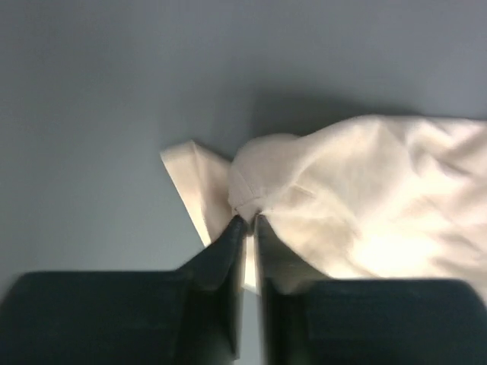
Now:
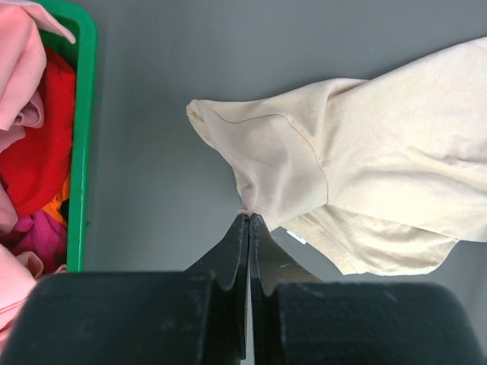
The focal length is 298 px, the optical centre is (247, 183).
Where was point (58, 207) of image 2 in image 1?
out of view
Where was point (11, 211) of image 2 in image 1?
out of view
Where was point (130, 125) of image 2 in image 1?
out of view
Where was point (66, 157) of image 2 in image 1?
out of view
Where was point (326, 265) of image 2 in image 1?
hidden
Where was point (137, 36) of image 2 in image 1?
out of view
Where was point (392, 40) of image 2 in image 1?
[433, 61]
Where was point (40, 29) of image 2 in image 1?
out of view
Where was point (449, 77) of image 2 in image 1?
out of view
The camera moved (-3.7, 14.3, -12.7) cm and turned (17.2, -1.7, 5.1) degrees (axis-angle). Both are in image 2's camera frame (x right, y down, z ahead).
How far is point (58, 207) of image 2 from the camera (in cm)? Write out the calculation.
Same point in image 1: out of view, so can't triangulate
Estimated depth ≈ 25.2 cm
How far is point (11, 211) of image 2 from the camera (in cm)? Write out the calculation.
Same point in image 1: out of view, so can't triangulate
Estimated depth ≈ 22.1 cm
